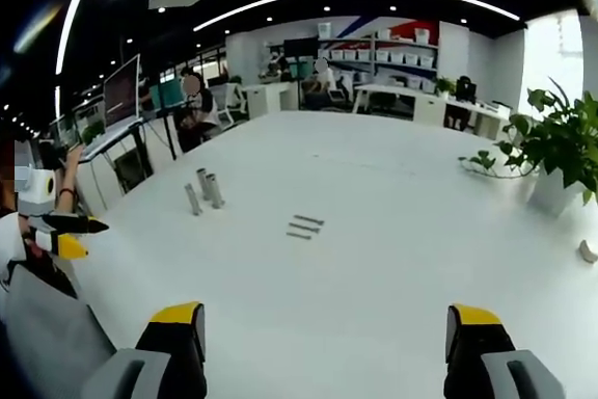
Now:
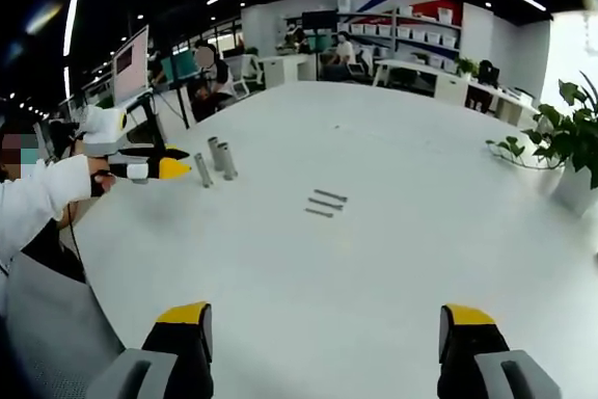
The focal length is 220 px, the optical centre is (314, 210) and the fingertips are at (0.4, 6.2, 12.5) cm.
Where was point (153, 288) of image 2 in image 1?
[148, 306]
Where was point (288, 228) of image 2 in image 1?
[271, 250]
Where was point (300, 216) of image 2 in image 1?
[282, 241]
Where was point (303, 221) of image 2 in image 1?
[285, 245]
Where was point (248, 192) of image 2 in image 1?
[234, 219]
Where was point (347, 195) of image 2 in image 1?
[324, 219]
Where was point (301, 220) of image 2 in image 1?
[283, 244]
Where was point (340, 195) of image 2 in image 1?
[317, 220]
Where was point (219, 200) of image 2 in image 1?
[207, 227]
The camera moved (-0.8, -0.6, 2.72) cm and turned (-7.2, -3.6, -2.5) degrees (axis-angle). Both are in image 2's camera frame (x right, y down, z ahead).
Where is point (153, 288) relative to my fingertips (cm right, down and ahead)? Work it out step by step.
In image 1: (148, 306)
Lens distortion: too large to triangulate
Depth ≈ 20.9 cm
Right of the camera ≈ -20.3 cm
Down from the camera ≈ 9.8 cm
Offset = (right, down, depth) - fingertips = (-20.3, 9.8, 20.9) - (0.4, 6.2, 12.5) = (-20.7, 3.6, 8.4) cm
Between the fingers? no
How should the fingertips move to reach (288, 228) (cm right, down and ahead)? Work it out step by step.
In image 1: (271, 250)
Lens distortion: small
Corrected for the turn = (271, 250) rotated by (7.2, 3.6, 2.5) degrees = (285, 220)
Disparity in y = 220 - 228 = -8 px, too small to triangulate
Depth ≈ 27.9 cm
Right of the camera = (x - centre x) × depth / focal length = (288 - 314) × 27.9 / 220 = -3.3 cm
Down from the camera = (y - centre y) × depth / focal length = (228 - 210) × 27.9 / 220 = 2.3 cm
Offset = (right, down, depth) - fingertips = (-3.3, 2.3, 27.9) - (0.4, 6.2, 12.5) = (-3.7, -3.9, 15.4) cm
Between the fingers? no
